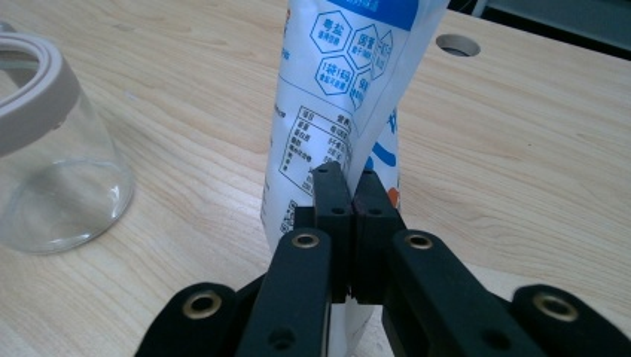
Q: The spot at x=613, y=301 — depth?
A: Approximately 184 millimeters.
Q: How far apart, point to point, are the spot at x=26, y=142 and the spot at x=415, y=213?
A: About 208 millimeters apart.
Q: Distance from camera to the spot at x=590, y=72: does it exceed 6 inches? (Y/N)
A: Y
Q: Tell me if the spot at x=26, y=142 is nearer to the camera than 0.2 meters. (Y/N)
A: Y
